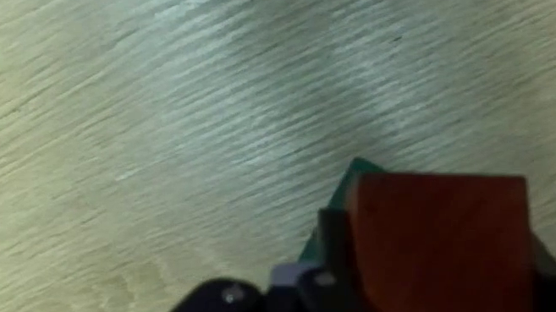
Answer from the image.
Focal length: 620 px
**Question:** Distance from the surface at <444, 0> to the surface at <24, 91>? (Unit: centimetres)
**Answer:** around 18.8 centimeters

**Question:** Distance from the surface at <266, 182> to the surface at <9, 221>? (Unit: centimetres)
**Answer:** around 11.5 centimeters

**Question:** Distance from the surface at <445, 136> to the surface at <156, 20>? (Unit: centimetres)
**Answer:** around 13.5 centimeters

**Question:** 41 centimeters — is the surface at <444, 0> closer than that to the camera?
**Answer:** yes

